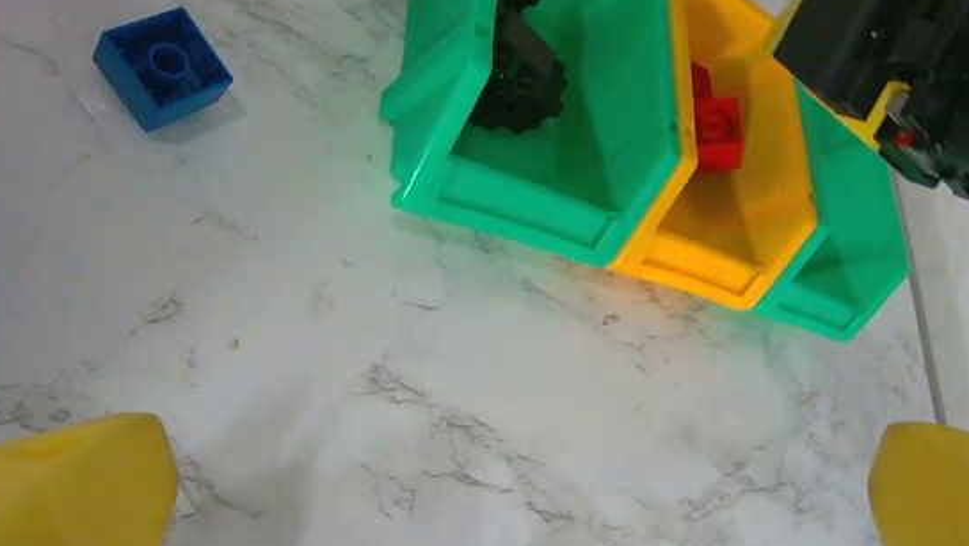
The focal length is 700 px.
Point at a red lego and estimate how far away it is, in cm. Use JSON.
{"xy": [717, 114], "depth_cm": 40.7}
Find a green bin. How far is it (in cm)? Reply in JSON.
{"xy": [607, 155], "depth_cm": 35.3}
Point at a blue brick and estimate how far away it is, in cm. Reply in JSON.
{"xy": [155, 61], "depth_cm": 24.5}
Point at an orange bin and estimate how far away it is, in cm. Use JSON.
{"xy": [678, 248], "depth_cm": 36.3}
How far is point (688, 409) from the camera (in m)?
0.403
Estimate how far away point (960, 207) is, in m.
0.685
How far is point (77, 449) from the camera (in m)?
0.079
